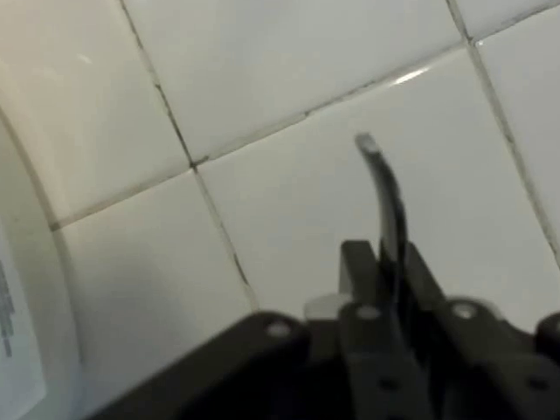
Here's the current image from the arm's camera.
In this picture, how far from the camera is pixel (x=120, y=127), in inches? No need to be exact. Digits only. 10
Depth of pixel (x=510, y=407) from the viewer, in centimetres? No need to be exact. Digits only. 9
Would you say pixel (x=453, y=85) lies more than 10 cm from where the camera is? yes
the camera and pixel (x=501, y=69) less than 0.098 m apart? no
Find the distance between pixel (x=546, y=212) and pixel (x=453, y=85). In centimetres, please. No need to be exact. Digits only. 6
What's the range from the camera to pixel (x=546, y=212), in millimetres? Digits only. 232
